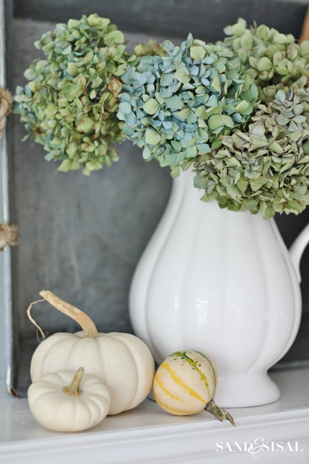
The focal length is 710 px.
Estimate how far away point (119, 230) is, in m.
0.725
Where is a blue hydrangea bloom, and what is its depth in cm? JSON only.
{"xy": [185, 100], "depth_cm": 55.6}
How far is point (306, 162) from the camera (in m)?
0.559
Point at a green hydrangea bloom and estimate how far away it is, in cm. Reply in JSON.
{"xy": [76, 93], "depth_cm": 58.3}
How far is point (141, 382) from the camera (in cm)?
57.5
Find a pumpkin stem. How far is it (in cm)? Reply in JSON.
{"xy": [68, 312], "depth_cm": 58.6}
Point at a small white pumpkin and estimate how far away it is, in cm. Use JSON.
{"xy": [97, 357], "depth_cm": 56.1}
